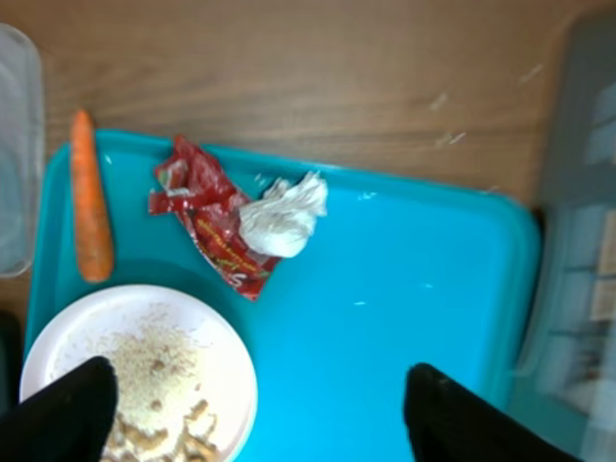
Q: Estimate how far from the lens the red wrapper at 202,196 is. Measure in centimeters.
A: The z-distance from the camera to the red wrapper at 202,196 is 32.2 cm.
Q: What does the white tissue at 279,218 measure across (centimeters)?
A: The span of the white tissue at 279,218 from edge to edge is 4.9 cm.
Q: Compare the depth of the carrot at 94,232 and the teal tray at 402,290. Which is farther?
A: Of the carrot at 94,232 and the teal tray at 402,290, the more distant from the viewpoint is the teal tray.
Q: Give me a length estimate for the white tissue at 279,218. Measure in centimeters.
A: The physical length of the white tissue at 279,218 comes to roughly 7.8 cm.
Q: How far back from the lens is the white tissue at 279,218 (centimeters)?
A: In camera coordinates, the white tissue at 279,218 has a depth of 32.2 cm.
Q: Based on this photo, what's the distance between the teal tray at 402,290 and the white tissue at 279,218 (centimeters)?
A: Taking depth into account, the teal tray at 402,290 and the white tissue at 279,218 are 13.8 cm apart.
